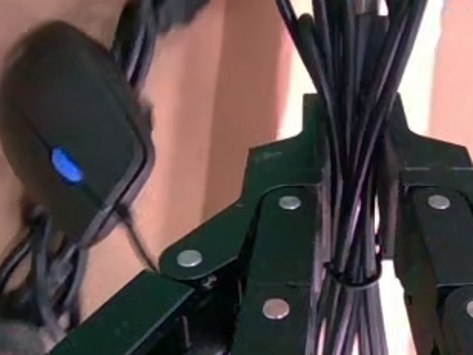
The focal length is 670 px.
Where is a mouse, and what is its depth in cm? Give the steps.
Location: (72, 122)
Endpoints: (12, 169), (132, 92)
Size in pixels = sqrt((132 - 12)**2 + (169 - 92)**2) = 143 px
True size ~ 5.7 cm
Depth = focal length * true size / size in pixels = 670 * 5.7 / 143 = 26.7 cm
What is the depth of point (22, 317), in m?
0.271
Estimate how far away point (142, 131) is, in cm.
26.8
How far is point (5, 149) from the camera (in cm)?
27.5
